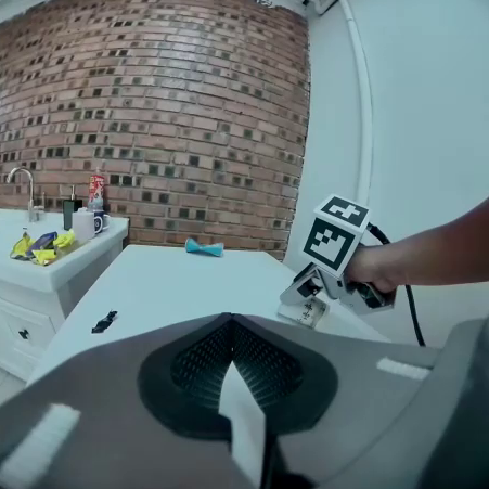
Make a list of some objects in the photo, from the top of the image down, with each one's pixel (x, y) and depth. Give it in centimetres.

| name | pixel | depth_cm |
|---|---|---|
| white cup | [84, 227] | 46.1 |
| blue plastic object | [216, 249] | 58.4 |

